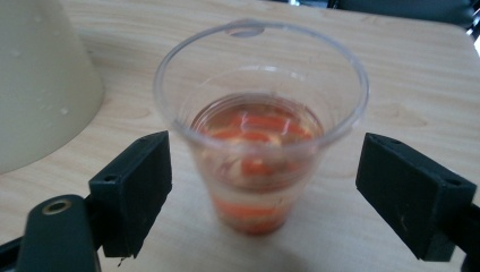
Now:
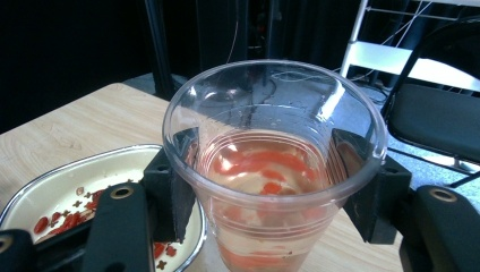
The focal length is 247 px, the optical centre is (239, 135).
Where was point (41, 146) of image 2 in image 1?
out of view
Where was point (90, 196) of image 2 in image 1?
out of view
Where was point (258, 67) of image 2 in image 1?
moved
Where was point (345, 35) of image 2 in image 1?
out of view
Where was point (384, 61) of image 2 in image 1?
out of view
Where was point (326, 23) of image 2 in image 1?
out of view
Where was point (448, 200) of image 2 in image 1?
on the gripper
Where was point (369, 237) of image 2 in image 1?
on the gripper
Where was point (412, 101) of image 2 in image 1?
out of view
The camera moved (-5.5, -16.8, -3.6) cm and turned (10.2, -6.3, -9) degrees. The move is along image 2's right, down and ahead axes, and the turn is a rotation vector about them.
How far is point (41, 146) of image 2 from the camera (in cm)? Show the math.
In image 1: out of view, so can't triangulate
Depth by eye ~ 43.2 cm
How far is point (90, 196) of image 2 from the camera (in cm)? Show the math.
In image 1: out of view, so can't triangulate
Depth by eye ~ 22.8 cm
